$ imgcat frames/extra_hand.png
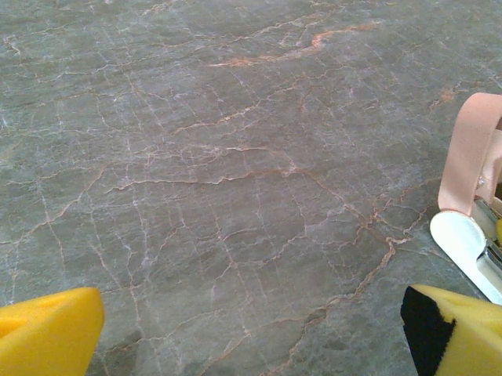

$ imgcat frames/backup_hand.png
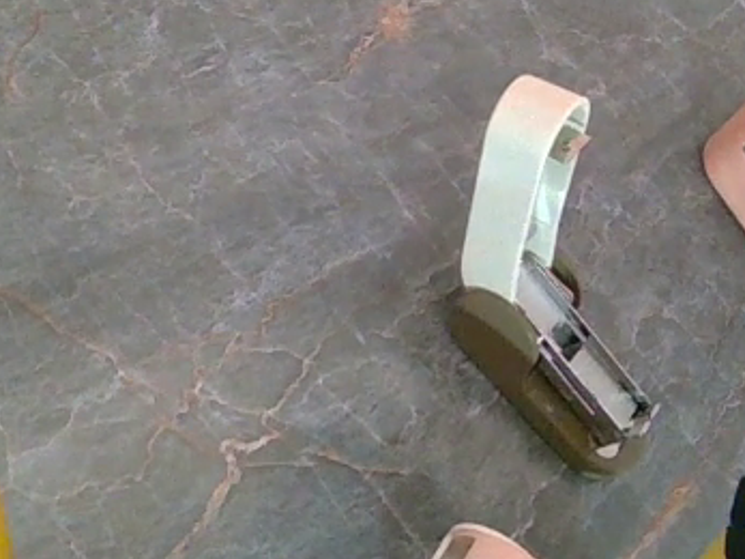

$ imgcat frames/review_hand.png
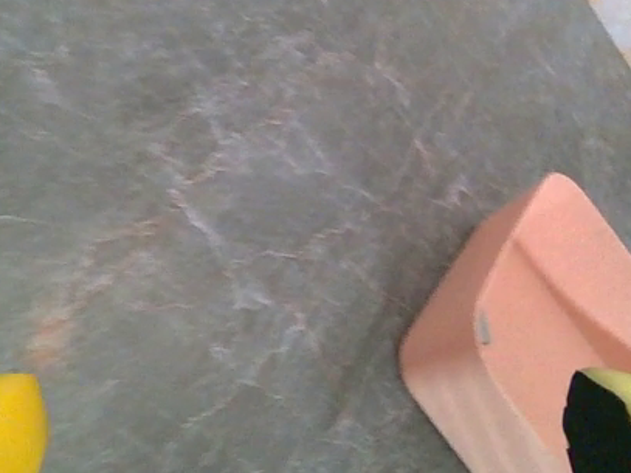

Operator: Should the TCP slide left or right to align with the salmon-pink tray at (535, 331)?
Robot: Right.
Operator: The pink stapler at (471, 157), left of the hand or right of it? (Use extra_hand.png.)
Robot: Right.
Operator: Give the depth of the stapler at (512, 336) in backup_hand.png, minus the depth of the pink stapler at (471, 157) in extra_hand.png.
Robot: 0.076 meters.
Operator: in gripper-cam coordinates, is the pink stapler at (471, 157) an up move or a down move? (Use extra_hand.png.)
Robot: Up.
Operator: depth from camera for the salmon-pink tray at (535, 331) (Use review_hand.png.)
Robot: Roughly 0.290 meters.
